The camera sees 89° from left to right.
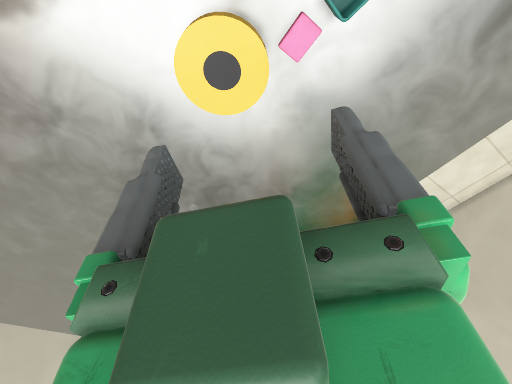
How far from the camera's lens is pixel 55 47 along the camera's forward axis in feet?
0.900

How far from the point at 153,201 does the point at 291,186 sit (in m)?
0.318

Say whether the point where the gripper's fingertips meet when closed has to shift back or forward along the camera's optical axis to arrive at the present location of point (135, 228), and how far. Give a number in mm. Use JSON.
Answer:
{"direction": "back", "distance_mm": 50}

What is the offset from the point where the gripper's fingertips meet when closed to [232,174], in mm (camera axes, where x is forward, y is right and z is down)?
(244, -33, 0)

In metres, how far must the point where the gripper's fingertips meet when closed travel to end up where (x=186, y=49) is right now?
0.170

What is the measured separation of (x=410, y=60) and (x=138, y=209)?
0.327m

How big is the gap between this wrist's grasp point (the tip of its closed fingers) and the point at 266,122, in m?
0.197

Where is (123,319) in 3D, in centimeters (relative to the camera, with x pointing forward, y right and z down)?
(6.7, -3.4, 3.3)

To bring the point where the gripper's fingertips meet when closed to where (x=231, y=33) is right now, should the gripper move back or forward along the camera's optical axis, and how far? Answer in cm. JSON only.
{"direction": "forward", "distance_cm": 9.7}

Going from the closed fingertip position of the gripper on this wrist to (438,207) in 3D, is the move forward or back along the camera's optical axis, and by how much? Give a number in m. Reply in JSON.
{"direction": "back", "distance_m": 0.075}

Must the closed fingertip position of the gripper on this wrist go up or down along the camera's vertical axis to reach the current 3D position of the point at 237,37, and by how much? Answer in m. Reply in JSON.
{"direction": "up", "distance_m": 0.125}

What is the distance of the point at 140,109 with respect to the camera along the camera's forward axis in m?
0.324

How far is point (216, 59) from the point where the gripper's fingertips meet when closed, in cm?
16.1

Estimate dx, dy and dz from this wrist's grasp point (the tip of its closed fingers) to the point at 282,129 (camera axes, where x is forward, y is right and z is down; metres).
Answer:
(0.193, 0.039, -0.057)

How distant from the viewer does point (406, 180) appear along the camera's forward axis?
9.3 centimetres

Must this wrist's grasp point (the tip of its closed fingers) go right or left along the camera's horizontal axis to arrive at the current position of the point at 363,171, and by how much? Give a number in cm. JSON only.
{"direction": "right", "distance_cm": 4.5}

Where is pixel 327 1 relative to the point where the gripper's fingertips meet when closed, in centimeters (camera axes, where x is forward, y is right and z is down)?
(7.8, 6.7, -14.5)

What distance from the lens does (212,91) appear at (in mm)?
291

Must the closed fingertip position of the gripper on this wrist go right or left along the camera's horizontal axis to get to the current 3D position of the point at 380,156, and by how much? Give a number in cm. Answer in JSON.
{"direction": "right", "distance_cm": 5.3}

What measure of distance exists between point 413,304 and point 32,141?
455 mm
